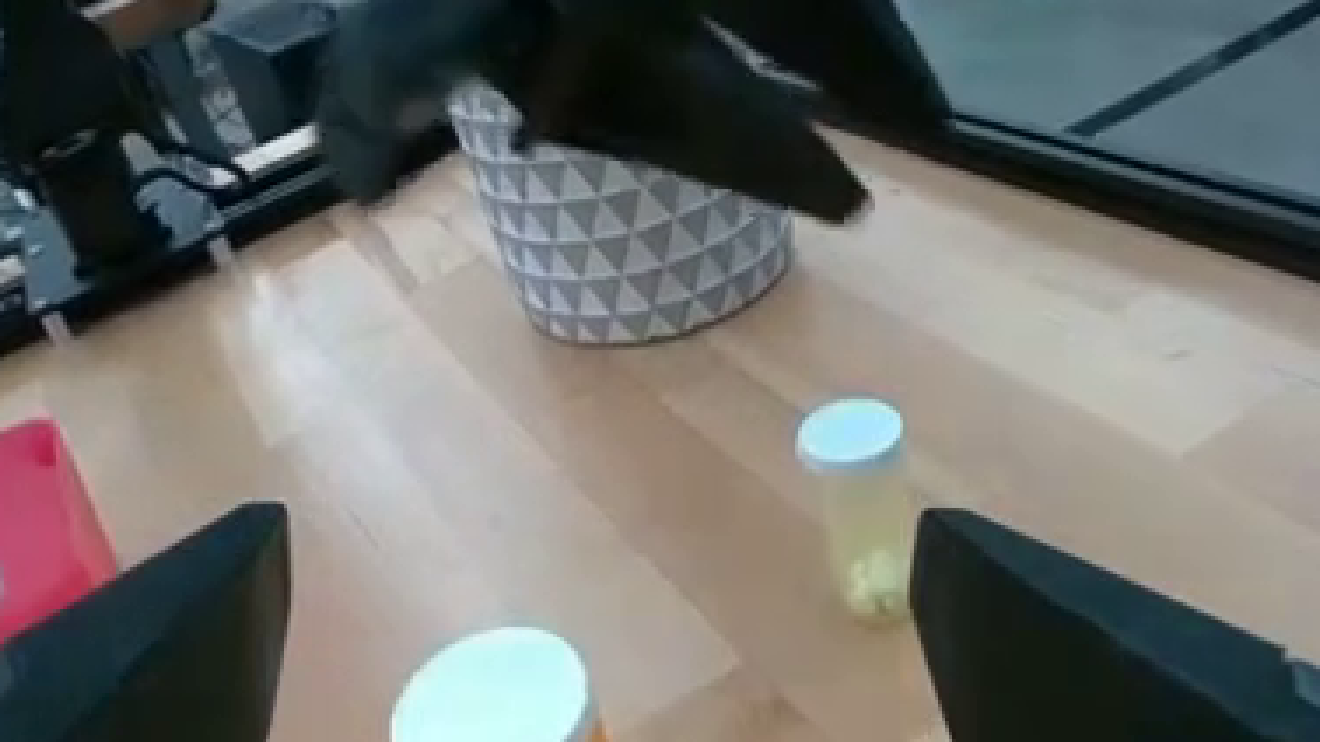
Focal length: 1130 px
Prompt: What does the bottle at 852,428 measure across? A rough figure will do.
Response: roughly 24 mm

